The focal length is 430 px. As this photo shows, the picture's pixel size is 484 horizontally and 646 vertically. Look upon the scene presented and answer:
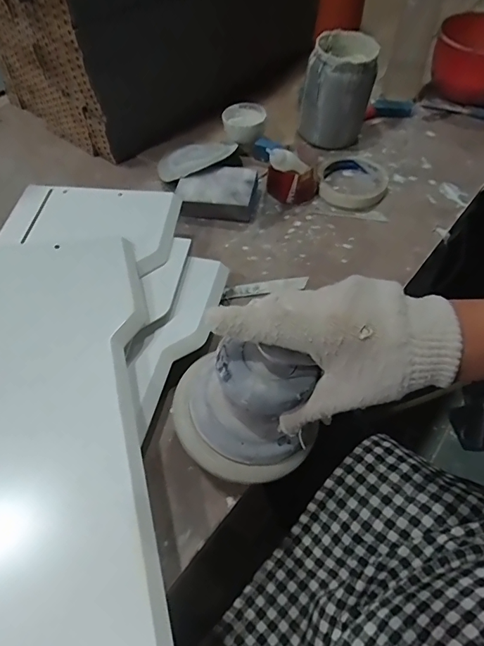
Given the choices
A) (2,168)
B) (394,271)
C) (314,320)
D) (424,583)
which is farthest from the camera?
(2,168)

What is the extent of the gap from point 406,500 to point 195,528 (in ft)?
0.675

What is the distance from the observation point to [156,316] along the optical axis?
1.327 feet

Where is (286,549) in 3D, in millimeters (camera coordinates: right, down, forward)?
(46, 236, 447)

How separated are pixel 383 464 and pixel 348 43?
0.548 metres

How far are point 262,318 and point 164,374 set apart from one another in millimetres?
157

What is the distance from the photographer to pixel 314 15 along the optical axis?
69.9 centimetres

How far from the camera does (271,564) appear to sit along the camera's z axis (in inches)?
17.61

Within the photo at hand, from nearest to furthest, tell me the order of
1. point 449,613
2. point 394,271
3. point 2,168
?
1. point 449,613
2. point 394,271
3. point 2,168

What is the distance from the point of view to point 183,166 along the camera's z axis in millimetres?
587

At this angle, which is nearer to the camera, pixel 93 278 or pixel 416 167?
pixel 93 278

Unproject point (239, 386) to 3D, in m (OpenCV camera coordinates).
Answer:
(-0.002, 0.041, 0.278)

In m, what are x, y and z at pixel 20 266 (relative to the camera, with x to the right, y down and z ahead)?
(-0.198, -0.051, 0.384)

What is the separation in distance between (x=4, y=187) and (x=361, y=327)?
55.2 centimetres

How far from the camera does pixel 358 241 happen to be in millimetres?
535

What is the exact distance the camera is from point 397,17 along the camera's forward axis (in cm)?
69.1

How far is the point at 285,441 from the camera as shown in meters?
0.315

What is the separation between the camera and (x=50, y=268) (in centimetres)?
38.9

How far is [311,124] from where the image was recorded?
25.00 inches

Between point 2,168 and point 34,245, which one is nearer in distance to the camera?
point 34,245

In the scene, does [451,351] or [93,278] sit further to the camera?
[93,278]

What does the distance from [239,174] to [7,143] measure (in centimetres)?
38.5

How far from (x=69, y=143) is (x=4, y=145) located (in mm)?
106
